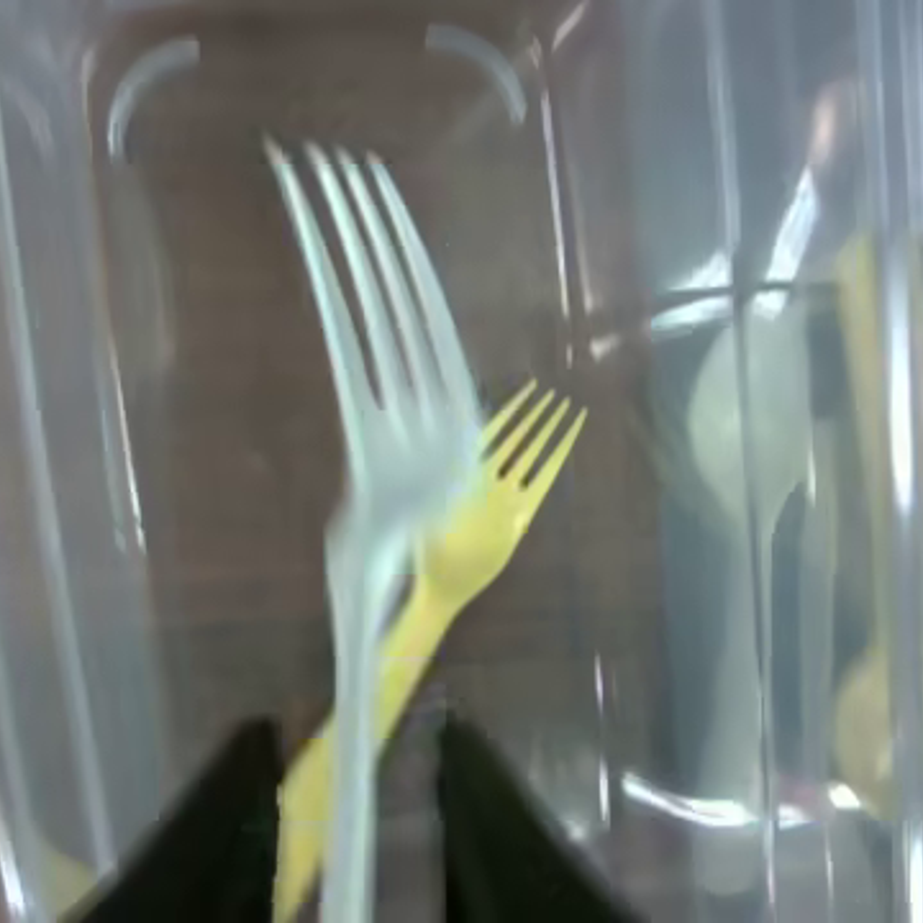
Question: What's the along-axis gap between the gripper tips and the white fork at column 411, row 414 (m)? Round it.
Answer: 0.12 meters

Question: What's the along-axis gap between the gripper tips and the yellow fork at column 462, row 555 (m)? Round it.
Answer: 0.10 meters

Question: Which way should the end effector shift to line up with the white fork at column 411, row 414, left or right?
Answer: Right

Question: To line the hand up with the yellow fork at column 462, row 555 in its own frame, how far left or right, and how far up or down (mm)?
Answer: Right: 24 millimeters, down: 37 millimeters

